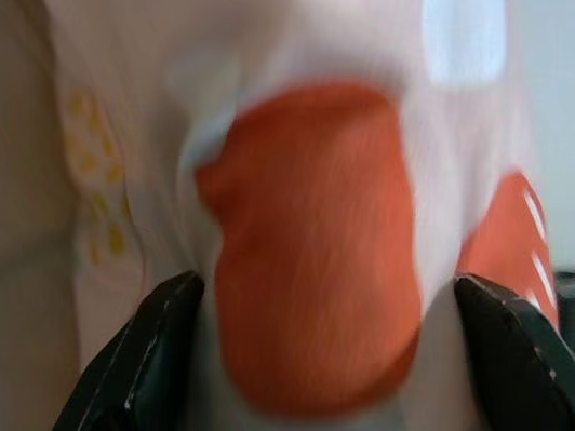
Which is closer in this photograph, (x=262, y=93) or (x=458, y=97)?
(x=262, y=93)

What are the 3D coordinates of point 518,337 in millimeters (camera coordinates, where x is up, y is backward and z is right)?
(-22, -78, 41)

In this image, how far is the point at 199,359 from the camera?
0.09 metres

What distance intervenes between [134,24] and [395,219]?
0.212 ft

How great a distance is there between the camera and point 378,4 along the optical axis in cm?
8.4

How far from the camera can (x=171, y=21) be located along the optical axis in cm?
8.3

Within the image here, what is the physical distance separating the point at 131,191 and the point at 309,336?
0.206 feet

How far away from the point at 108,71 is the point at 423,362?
0.308 ft

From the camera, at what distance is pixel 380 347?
7.7cm

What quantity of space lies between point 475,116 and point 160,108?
0.259 feet

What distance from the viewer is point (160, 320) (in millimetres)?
79

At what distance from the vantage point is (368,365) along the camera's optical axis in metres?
0.08

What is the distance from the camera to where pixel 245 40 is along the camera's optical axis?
79mm

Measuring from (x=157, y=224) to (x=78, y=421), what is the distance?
4.8 cm

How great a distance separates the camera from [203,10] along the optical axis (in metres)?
0.08

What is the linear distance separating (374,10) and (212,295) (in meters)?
0.06

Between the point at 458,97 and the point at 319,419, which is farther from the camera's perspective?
the point at 458,97

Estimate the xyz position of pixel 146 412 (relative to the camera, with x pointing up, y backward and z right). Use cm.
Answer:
(-3.2, -7.2, -2.3)

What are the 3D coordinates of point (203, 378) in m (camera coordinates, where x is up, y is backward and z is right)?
(-0.032, -0.087, -0.016)

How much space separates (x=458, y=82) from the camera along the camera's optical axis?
0.11m
